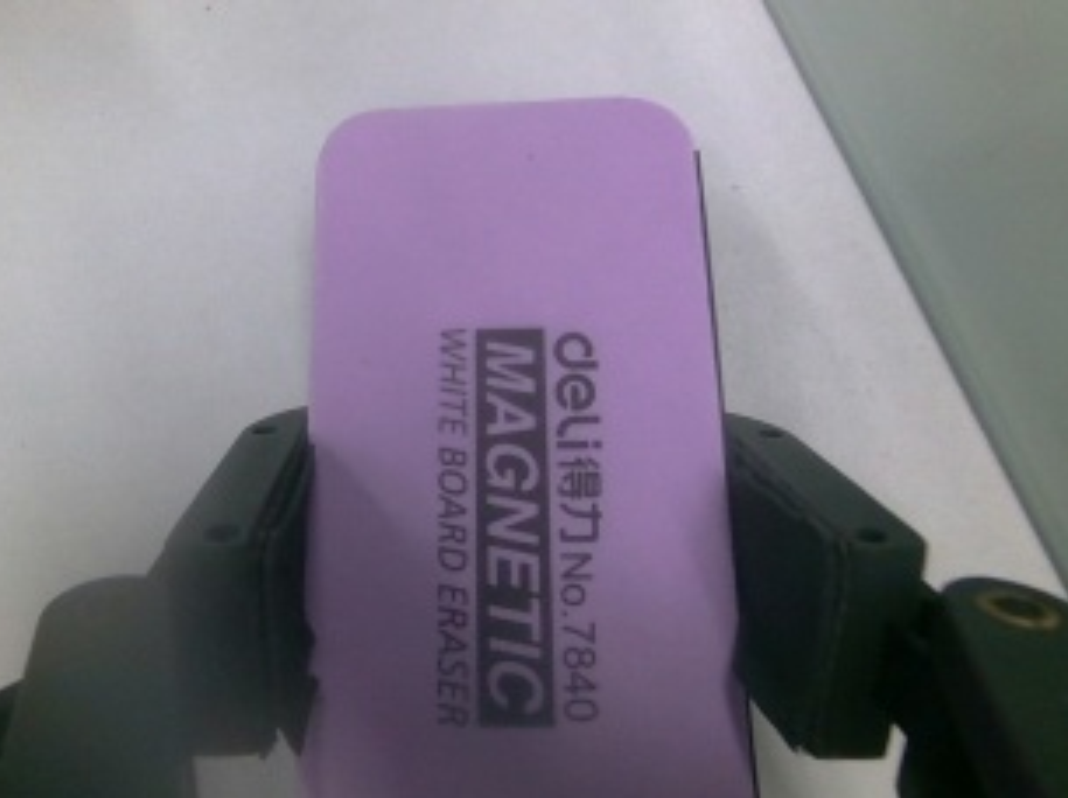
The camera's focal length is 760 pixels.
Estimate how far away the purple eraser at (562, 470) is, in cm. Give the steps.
Actual size ≈ 4.2 cm
Endpoints: (316, 470), (723, 470)
Size in pixels = 723 − 316 = 407 px
Distance from the camera = focal length × actual size ÷ size in pixels = 760 × 4.2 ÷ 407 = 7.8 cm
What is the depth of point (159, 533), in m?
0.119
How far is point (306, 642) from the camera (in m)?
0.076
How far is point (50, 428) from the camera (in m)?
0.125
